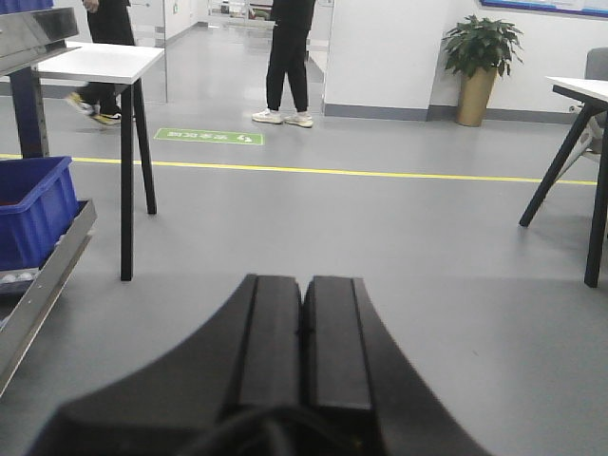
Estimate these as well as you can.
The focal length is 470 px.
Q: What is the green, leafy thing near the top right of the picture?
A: It is a plant in a tall tan pot.
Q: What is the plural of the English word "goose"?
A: The plural of "goose" is "geese".
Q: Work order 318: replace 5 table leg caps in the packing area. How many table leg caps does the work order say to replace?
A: The work order says to replace 5 table leg caps.
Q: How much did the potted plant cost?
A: I can't tell the plant's price from the photo.
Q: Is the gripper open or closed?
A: The gripper looks closed, with its two dark fingers almost touching.
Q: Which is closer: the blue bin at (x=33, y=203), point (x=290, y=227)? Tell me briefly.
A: The blue bin at (x=33, y=203), it seems.
